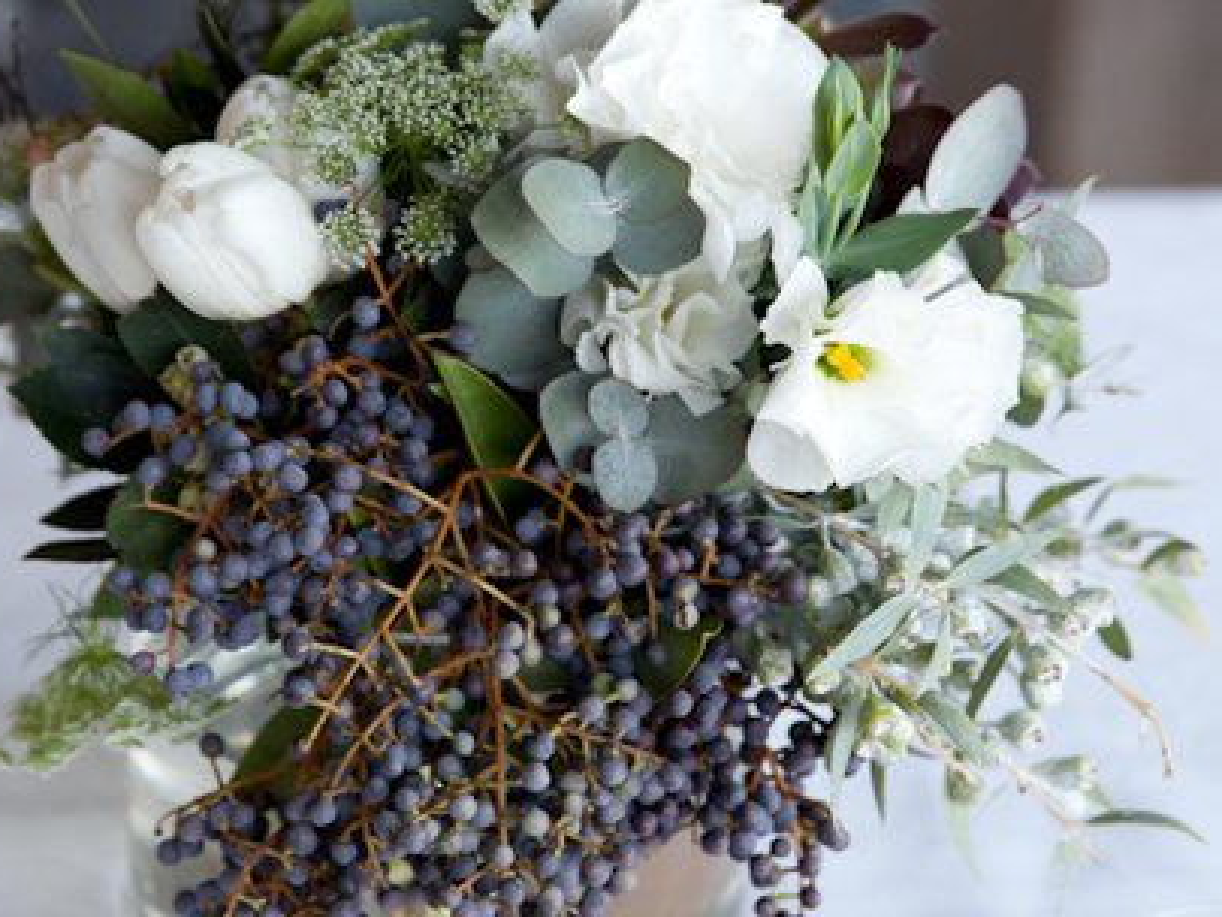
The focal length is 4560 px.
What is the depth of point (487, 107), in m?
1.042
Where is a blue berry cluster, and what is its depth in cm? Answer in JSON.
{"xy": [457, 683], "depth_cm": 105.0}
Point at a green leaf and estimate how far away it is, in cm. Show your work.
Pixel: (487, 417)
Edge pixels: (439, 351), (517, 487)
Apparent size = √((517 − 439)² + (487 − 351)²) = 157 px
Actual size ≈ 3.6 cm
Distance from the camera = focal length × actual size / apparent size = 4560 × 3.6 / 157 = 104.6 cm
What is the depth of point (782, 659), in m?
1.048
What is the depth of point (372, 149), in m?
1.038
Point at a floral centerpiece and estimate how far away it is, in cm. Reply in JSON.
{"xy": [538, 399], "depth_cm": 105.4}
